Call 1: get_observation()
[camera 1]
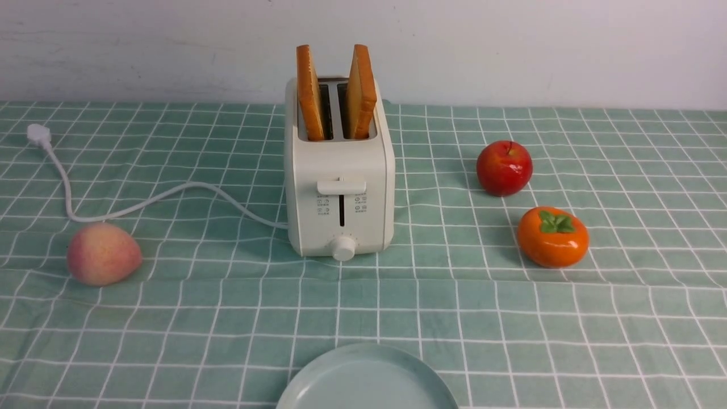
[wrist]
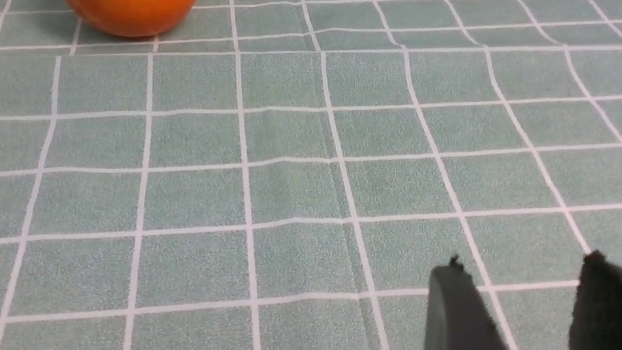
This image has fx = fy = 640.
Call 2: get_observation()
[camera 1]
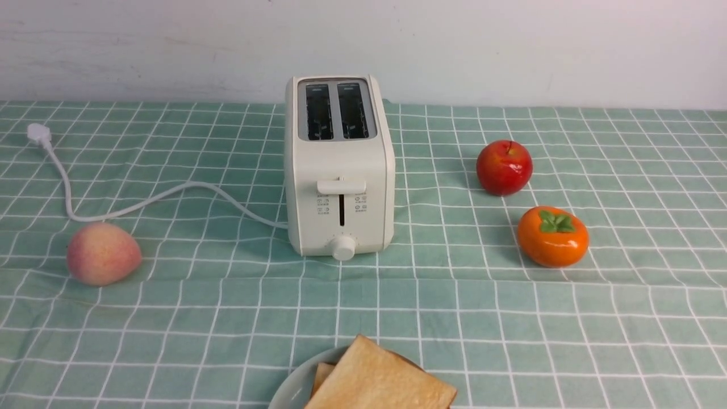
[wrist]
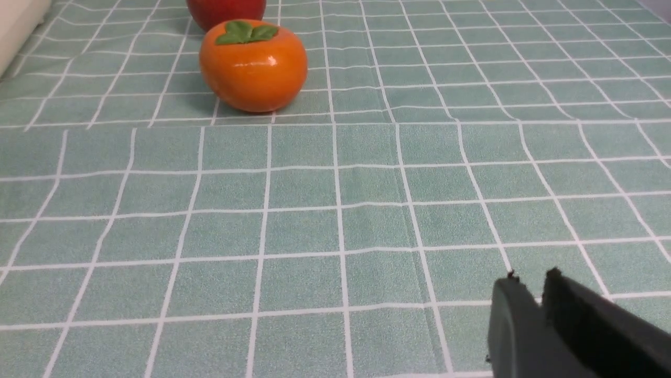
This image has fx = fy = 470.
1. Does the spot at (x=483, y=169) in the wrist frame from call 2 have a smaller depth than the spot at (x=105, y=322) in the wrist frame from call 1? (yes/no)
no
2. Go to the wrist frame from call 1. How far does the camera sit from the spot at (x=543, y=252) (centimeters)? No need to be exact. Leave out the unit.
28
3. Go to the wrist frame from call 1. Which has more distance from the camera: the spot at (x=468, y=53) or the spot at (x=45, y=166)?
spot at (x=468, y=53)
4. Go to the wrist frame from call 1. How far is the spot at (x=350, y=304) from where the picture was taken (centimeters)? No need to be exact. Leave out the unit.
25
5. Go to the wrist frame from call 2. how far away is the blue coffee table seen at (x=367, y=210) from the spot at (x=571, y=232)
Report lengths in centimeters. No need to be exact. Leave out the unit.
12
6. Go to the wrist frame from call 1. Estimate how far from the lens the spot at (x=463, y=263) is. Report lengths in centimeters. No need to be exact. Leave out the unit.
27
